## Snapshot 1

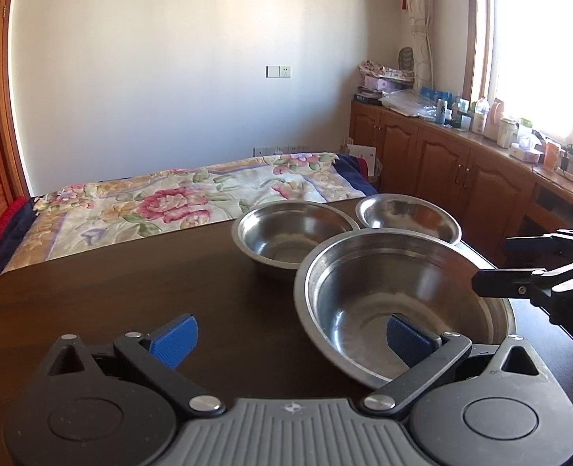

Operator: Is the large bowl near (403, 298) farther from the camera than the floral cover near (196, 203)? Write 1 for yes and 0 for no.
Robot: 0
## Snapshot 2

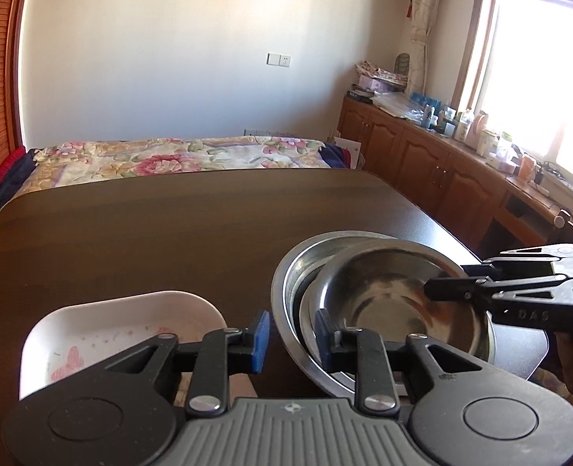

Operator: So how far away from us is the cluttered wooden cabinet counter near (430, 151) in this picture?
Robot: 1473 millimeters
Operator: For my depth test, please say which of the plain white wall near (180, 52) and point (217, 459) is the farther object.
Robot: the plain white wall near (180, 52)
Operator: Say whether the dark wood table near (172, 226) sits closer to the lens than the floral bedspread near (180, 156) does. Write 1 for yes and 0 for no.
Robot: 1
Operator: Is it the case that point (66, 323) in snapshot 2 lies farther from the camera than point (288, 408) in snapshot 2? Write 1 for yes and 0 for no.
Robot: 1
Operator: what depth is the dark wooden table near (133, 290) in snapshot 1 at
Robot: 278 millimeters
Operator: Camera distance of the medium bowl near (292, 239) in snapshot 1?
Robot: 348 millimeters
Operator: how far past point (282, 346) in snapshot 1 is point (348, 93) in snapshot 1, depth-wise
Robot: 1845 millimeters
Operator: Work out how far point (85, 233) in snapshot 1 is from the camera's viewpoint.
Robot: 830 millimeters
